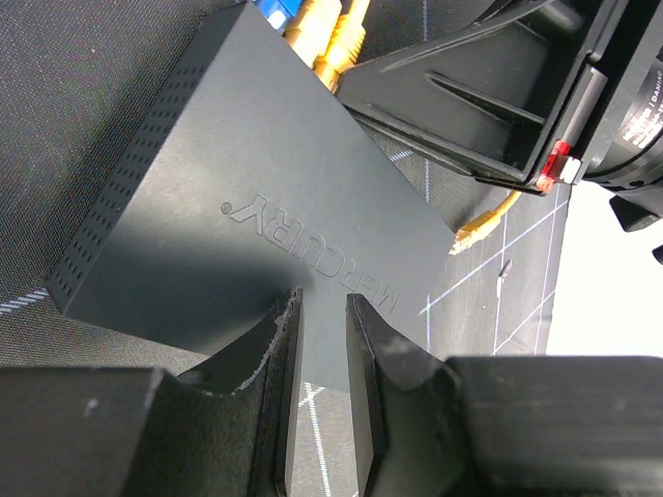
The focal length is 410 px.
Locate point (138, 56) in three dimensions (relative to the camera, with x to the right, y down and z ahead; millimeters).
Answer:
(-58, -58, 120)

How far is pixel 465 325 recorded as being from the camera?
0.322 metres

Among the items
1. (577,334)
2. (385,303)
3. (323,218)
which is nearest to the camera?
(323,218)

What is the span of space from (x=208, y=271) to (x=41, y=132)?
0.058 m

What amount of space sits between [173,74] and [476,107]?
0.365 feet

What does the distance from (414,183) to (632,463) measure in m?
0.206

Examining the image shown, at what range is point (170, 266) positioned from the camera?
116mm

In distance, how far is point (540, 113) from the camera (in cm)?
15.5

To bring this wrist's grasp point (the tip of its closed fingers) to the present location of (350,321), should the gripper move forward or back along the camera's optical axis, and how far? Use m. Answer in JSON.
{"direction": "back", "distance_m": 0.033}

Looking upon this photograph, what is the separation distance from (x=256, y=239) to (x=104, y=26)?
0.242 feet

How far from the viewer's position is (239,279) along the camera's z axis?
0.134m

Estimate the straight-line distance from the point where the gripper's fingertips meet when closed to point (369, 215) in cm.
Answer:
4.3

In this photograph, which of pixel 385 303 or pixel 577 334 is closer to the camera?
pixel 385 303

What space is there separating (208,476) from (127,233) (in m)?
0.077

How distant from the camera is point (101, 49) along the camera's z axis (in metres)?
0.113

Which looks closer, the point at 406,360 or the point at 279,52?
the point at 406,360

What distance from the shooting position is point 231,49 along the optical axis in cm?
11.2

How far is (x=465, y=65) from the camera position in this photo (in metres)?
0.154

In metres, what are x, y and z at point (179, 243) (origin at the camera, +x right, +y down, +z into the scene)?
(-0.044, -0.002, 0.116)

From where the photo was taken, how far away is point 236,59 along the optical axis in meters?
0.113

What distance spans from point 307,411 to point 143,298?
0.431 ft

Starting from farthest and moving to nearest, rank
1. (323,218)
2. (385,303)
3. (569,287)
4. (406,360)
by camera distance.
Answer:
(569,287), (385,303), (323,218), (406,360)

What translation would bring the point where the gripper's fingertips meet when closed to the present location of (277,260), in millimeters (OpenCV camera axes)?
(-16, -15, -7)

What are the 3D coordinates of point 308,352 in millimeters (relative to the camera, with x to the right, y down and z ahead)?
(-10, 41, 166)

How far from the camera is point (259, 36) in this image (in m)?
0.116

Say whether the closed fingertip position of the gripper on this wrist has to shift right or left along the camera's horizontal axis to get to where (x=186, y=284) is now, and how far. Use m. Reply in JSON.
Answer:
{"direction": "left", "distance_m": 0.040}

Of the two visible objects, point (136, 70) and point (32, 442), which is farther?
point (136, 70)
